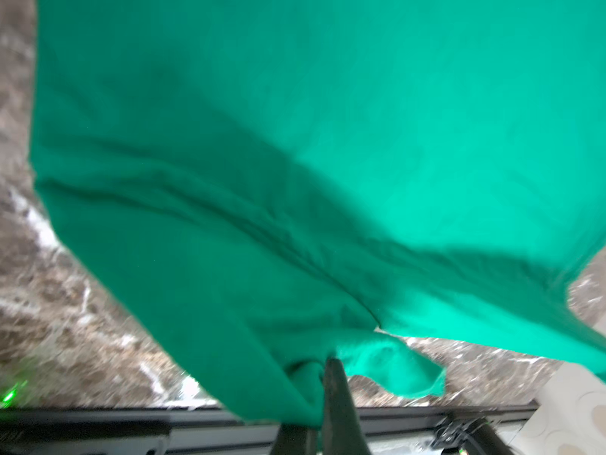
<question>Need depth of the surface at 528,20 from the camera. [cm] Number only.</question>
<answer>15.3</answer>
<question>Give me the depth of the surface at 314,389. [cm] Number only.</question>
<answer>11.4</answer>
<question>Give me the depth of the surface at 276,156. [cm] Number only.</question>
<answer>13.9</answer>
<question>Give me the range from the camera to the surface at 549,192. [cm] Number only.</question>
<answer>23.4</answer>
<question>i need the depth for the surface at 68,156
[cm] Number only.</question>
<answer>11.5</answer>
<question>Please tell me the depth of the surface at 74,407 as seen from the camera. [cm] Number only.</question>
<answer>17.1</answer>
